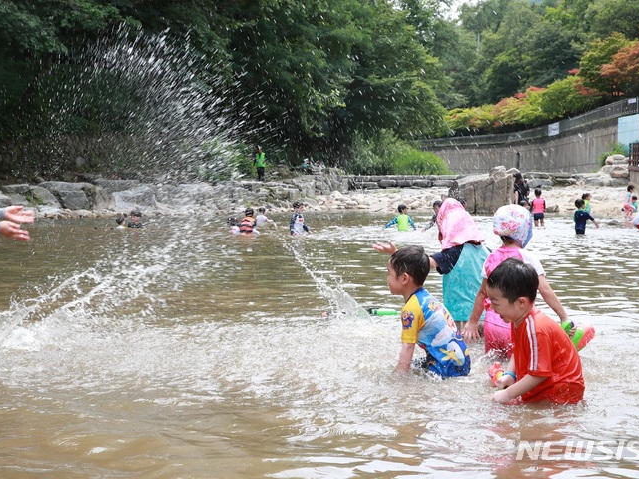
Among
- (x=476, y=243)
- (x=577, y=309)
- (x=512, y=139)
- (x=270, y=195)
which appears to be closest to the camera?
(x=476, y=243)

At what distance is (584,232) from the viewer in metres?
15.9

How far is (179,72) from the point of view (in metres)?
26.2

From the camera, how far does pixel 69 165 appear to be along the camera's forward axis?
26.0 metres

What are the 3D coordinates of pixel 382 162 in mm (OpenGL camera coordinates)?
(3518, 4296, -44064)

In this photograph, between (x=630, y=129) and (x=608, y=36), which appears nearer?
(x=630, y=129)

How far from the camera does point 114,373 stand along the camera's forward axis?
5147mm

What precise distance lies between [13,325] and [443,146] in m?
64.0

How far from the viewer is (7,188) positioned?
21535mm

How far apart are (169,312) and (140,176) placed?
1975 cm

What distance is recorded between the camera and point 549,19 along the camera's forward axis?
218 feet

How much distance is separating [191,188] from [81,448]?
22.3 meters

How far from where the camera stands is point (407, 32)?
41049 millimetres

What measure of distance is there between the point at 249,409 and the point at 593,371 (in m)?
2.37

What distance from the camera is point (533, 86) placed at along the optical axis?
5921 cm

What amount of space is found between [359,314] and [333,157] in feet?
115

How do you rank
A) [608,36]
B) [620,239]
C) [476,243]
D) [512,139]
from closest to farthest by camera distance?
[476,243] < [620,239] < [608,36] < [512,139]

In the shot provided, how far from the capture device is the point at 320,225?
19.7 meters

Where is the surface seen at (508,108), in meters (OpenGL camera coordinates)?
(14.19, 9.85, -59.68)

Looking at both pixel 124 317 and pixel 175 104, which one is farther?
pixel 175 104

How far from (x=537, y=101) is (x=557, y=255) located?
151ft

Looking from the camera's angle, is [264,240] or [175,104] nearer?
[264,240]

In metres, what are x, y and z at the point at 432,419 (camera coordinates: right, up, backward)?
(0.59, -0.94, -4.14)
